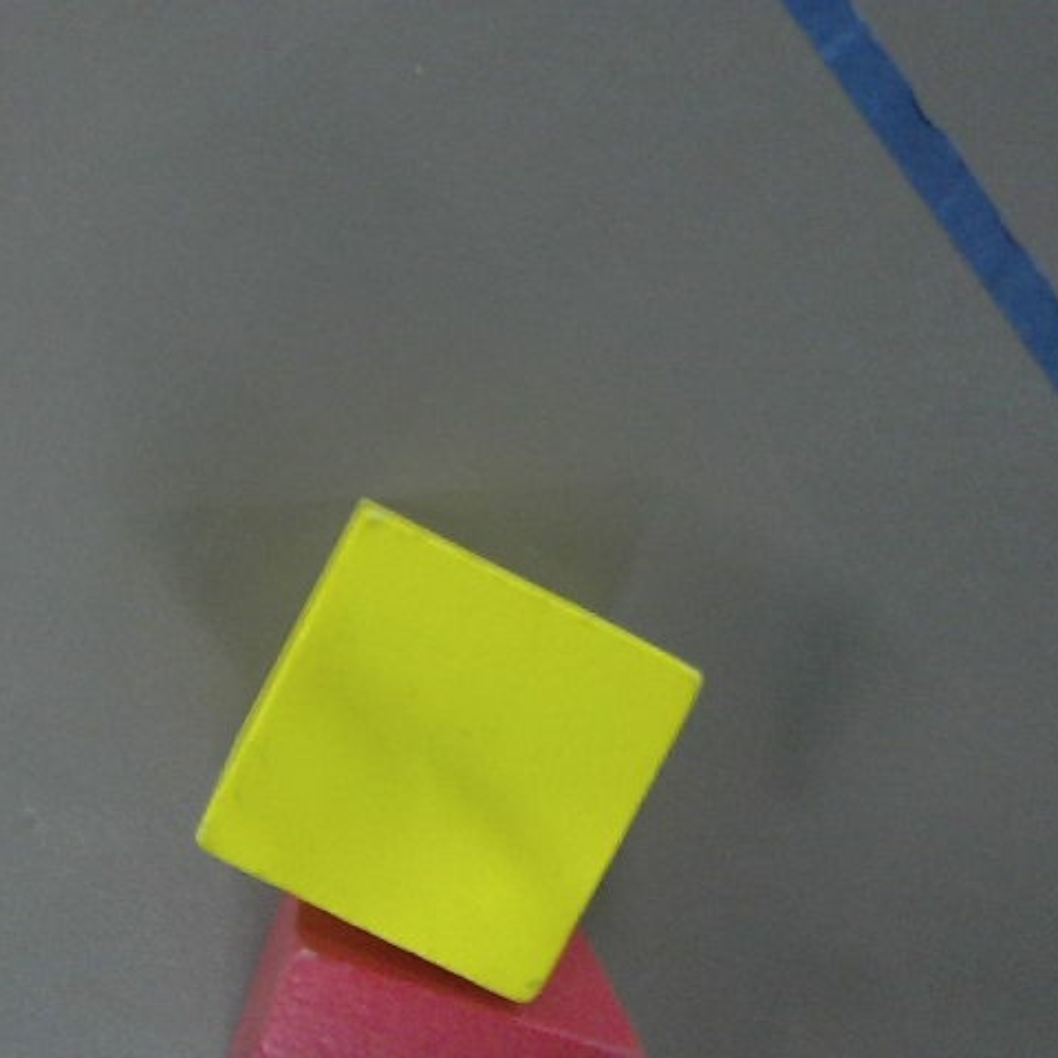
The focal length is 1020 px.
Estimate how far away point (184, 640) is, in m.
0.181
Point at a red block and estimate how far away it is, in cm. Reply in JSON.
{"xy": [336, 992], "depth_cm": 12.8}
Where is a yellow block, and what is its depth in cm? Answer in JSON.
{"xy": [450, 750], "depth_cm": 13.1}
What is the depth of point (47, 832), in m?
0.182
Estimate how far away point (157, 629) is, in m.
0.180
